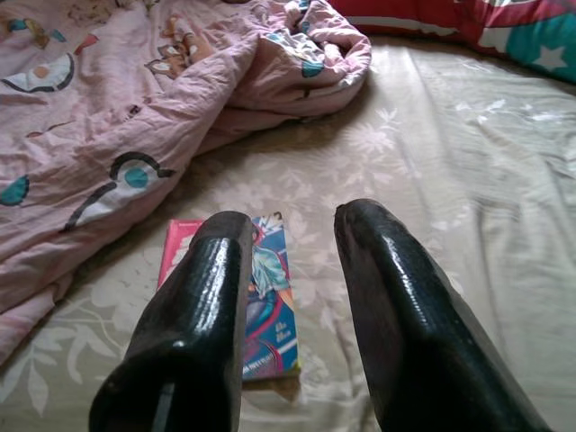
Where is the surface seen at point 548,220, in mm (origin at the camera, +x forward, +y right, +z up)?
(483, 357, -13)

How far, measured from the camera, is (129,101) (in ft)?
2.06

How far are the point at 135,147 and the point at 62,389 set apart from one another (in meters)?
0.26

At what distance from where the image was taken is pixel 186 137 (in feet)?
1.53

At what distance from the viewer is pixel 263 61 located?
569mm

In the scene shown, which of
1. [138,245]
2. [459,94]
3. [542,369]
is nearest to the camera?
[542,369]

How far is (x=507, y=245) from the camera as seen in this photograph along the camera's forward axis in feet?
1.47

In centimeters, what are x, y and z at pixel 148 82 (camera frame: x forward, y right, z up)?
(69.6, -26.8, 25.1)

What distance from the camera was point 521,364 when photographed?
33.8cm

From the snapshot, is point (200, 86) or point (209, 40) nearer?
point (200, 86)

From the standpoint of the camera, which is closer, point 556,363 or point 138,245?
point 556,363

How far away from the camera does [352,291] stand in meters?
0.09

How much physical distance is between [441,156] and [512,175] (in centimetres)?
10.9

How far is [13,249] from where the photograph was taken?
344 millimetres

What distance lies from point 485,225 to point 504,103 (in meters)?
0.39

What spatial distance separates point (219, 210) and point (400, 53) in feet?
2.17

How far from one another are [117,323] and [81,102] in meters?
0.46

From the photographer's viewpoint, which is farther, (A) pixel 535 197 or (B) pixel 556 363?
(A) pixel 535 197

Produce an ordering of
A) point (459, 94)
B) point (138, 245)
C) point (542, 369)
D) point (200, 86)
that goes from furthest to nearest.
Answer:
point (459, 94)
point (200, 86)
point (138, 245)
point (542, 369)

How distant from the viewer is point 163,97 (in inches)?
19.26

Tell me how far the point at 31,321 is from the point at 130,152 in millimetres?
204

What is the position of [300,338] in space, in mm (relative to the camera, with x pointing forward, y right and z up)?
(351, 14, -124)

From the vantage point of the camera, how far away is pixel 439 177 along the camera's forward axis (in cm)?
54.4
